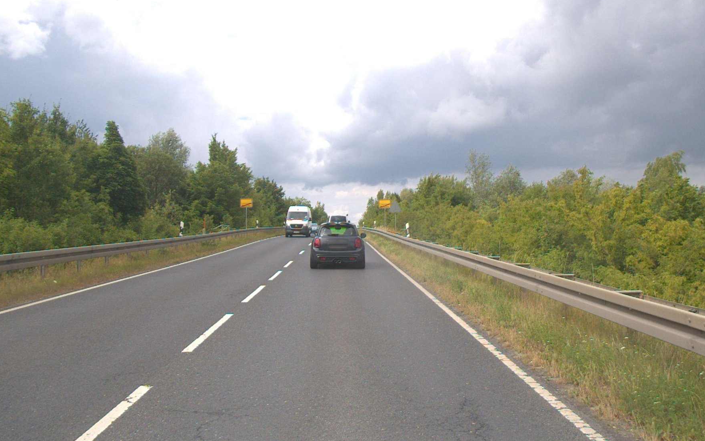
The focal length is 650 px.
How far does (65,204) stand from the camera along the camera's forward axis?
26757 millimetres

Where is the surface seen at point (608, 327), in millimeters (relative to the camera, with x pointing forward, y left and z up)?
(7362, -2915, -1167)

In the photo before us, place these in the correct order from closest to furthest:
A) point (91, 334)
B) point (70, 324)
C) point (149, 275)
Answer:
point (91, 334) < point (70, 324) < point (149, 275)

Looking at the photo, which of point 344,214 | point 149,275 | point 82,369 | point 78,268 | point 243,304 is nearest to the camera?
point 82,369

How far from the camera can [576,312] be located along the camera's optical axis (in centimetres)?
854

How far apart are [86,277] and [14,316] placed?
5.47 m

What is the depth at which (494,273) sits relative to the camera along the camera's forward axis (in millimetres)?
11643

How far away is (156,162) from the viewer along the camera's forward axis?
2238 inches

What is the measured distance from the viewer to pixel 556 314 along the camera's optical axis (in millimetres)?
8599

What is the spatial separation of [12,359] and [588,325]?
653 cm

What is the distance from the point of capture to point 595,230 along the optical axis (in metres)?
13.8

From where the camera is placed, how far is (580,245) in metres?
13.8

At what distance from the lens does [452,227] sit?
27839mm

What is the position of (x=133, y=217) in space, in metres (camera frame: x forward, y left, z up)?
(31.22, 10.57, 0.17)

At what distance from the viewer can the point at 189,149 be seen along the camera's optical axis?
7324 cm

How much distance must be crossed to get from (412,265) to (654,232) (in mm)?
9530

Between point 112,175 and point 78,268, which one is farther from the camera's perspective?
point 112,175

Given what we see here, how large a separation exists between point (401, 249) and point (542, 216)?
38.3 feet

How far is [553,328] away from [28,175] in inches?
740

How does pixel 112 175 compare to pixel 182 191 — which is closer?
pixel 112 175

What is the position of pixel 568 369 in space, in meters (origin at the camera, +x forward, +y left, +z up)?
(6.23, -2.08, -1.37)

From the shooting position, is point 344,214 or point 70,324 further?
point 344,214

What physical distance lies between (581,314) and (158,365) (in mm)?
5246
